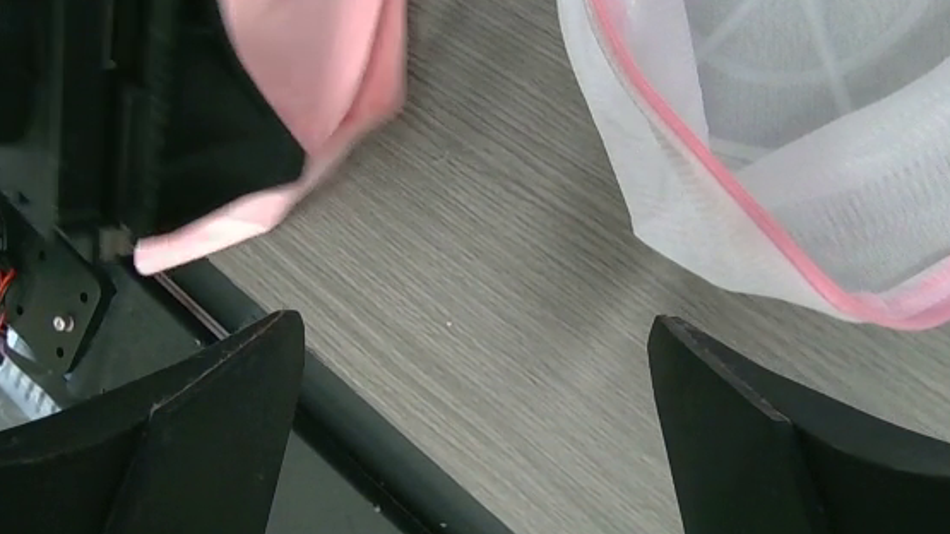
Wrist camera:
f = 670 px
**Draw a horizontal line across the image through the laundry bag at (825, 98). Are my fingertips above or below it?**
Below.

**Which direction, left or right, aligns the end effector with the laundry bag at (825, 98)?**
Right.

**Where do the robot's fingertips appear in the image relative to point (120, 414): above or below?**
Above.

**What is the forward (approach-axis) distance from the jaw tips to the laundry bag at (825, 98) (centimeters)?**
10.7 cm.

